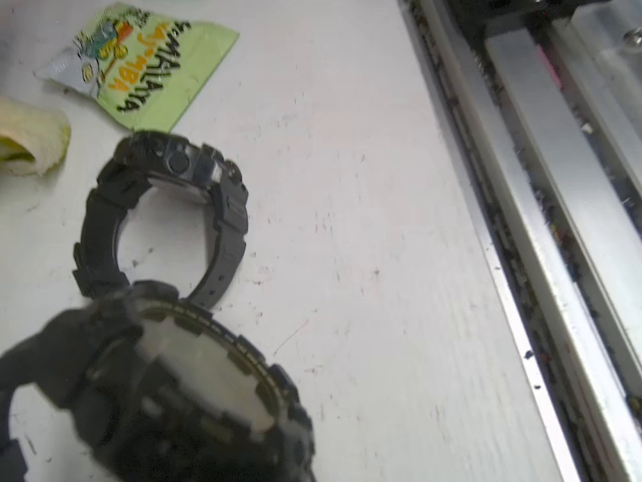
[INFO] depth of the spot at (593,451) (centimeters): 15.4
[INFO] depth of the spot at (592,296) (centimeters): 17.4
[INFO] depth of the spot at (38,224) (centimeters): 21.6
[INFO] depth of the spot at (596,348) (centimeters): 16.2
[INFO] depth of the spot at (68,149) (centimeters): 23.5
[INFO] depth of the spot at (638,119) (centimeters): 19.9
